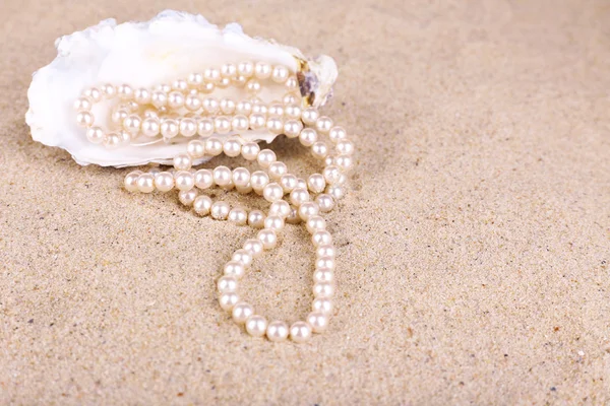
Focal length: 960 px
nearest pick (the point at <344, 307>, the white seashell located at <150, 68>) - the point at <344, 307>
nearest pick (the point at <432, 303>, the point at <285, 144>) - the point at <432, 303>
sensor-to-point at <42, 200> distance - 329 mm
